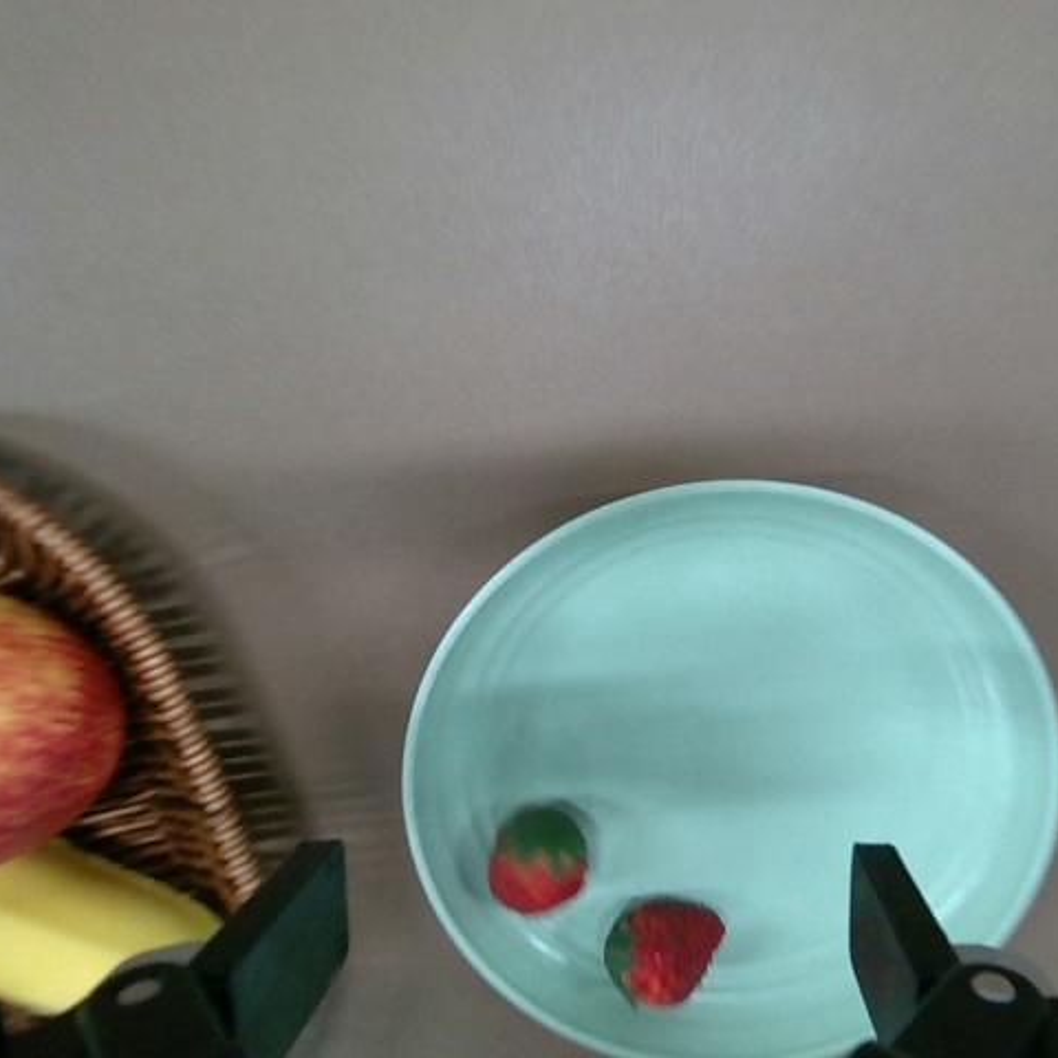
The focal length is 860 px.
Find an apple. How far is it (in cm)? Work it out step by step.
Location: (9, 728)
Opposite edges: (35, 611), (35, 843)
Span in the image = 843 - 611 = 232 px
Actual span: about 6.1 cm
Distance = focal length * actual span / span in the image = 860 * 6.1 / 232 = 22.6 cm
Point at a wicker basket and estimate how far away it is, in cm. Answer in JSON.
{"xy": [153, 728], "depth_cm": 25.4}
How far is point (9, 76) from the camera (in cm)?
23.1
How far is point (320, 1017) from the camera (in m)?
0.306
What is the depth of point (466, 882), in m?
0.269
